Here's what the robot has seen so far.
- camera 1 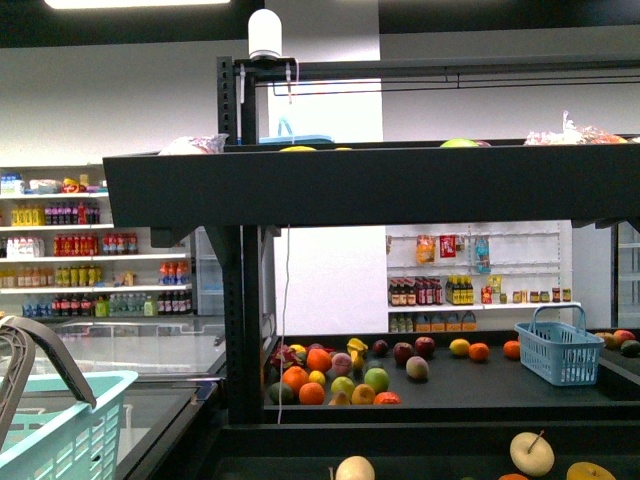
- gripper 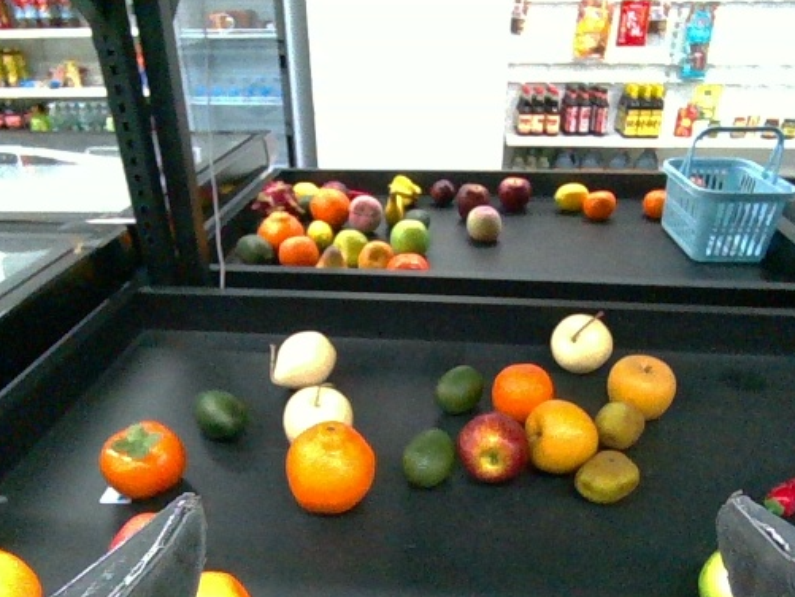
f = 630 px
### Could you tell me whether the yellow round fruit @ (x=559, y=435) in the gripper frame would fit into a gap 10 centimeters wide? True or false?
True.

